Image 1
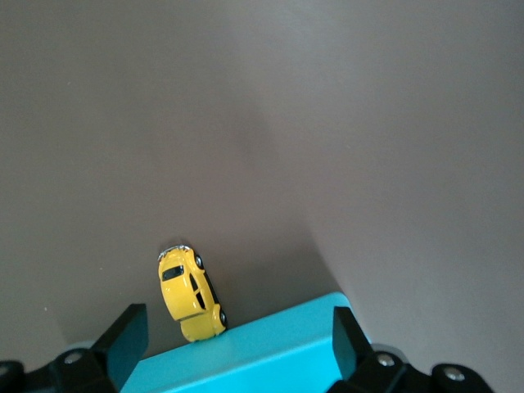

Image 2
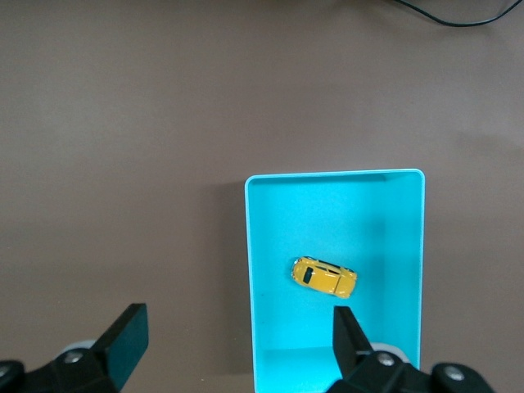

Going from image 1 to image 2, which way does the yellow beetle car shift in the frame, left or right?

right

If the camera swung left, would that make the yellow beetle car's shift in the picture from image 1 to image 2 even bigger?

yes

